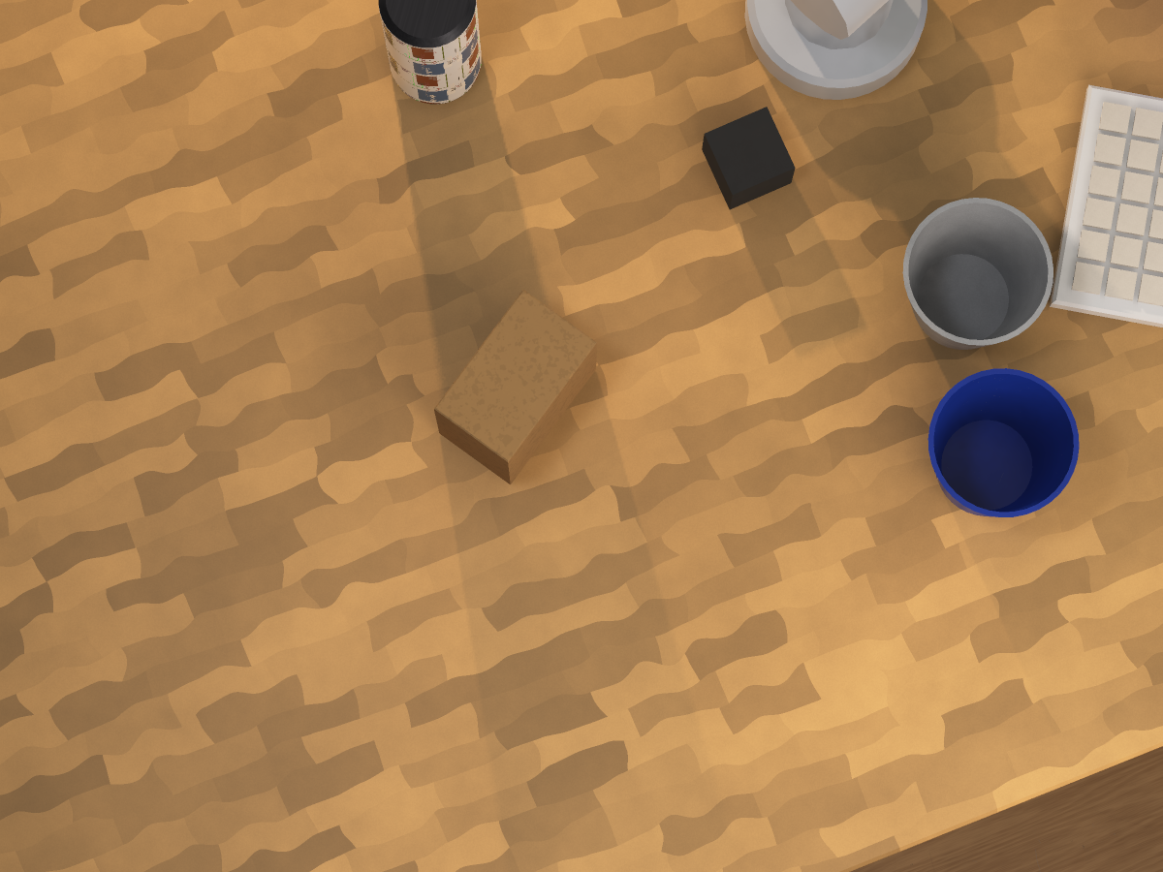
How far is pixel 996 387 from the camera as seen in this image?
2.051m

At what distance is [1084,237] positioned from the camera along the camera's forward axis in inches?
83.14

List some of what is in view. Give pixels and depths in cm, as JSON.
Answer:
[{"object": "block", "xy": [748, 158], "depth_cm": 209.6}, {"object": "cup", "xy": [1002, 443], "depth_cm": 210.6}]

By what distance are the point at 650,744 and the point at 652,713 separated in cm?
1.7

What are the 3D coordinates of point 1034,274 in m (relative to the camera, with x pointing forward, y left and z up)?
(2.067, -0.252, 0.090)

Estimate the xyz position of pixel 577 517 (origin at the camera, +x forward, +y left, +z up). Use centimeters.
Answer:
(210.3, 0.2, -4.6)

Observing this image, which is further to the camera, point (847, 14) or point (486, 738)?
point (486, 738)

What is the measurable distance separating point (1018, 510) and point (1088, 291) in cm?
15.6

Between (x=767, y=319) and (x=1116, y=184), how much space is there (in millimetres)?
214

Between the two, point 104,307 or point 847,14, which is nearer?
point 847,14

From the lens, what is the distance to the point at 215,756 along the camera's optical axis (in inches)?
81.94

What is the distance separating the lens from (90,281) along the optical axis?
83.59 inches

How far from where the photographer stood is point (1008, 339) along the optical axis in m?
2.036

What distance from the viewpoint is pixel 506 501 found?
2104 mm

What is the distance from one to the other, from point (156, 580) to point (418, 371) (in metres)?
0.190

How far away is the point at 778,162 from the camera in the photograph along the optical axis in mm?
2096

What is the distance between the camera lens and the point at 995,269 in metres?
2.122
